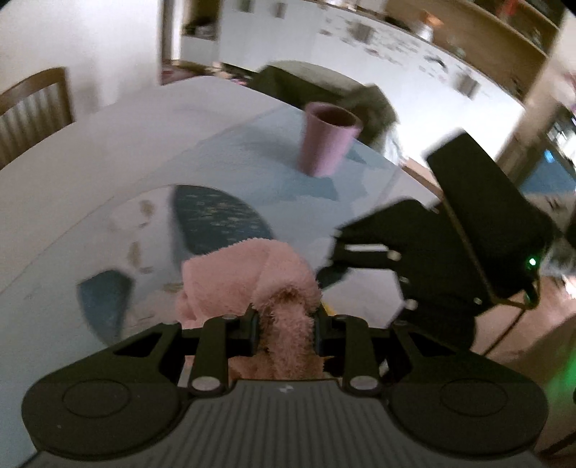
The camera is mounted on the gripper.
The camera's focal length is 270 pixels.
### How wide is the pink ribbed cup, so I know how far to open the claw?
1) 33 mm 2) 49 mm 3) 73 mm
3

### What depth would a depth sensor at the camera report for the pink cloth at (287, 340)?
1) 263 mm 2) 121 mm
2

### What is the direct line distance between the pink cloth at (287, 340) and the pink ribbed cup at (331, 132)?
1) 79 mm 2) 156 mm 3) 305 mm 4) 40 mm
3

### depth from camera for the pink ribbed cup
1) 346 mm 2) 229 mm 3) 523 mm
1

